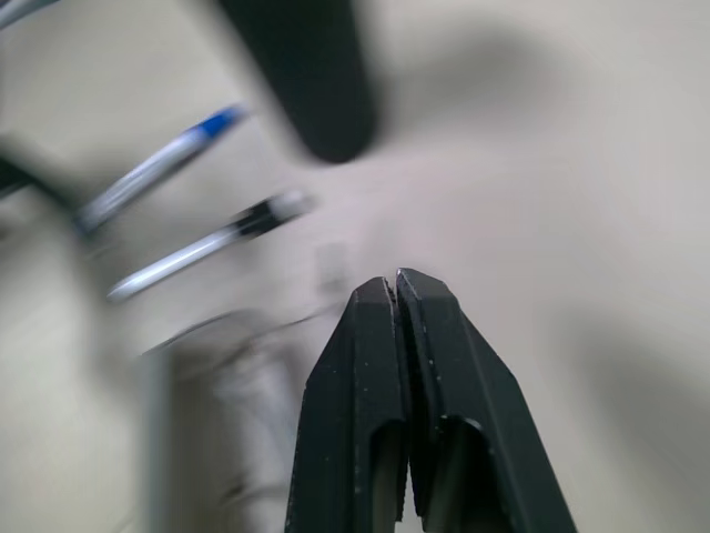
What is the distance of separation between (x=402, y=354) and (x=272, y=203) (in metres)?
0.17

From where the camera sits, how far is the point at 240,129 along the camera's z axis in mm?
284

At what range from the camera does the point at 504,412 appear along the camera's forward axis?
2.41 inches

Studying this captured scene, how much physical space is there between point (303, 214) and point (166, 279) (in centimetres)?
8.3

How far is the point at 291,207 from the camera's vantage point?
0.23 m

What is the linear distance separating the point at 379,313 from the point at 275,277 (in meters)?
0.15

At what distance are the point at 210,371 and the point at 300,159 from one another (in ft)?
0.44

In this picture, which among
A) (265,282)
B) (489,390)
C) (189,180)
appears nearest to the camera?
(489,390)

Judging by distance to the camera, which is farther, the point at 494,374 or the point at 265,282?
the point at 265,282

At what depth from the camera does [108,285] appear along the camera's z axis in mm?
249

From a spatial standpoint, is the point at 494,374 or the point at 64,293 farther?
the point at 64,293

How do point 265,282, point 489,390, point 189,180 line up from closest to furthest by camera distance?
point 489,390 < point 265,282 < point 189,180

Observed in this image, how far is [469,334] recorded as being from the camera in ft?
0.24

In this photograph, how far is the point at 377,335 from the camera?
2.83 inches

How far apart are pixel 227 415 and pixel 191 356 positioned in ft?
0.09

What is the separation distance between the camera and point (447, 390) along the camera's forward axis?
62 mm

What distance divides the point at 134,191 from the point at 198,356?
156 millimetres

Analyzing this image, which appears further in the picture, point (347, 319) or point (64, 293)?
point (64, 293)

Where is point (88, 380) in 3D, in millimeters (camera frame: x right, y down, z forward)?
(-133, 59, 220)

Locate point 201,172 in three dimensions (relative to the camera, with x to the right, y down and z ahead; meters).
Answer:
(-0.093, -0.058, 0.274)

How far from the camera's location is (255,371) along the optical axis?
182 mm

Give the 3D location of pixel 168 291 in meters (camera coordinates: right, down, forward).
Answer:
(-0.098, 0.015, 0.234)

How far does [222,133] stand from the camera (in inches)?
11.30
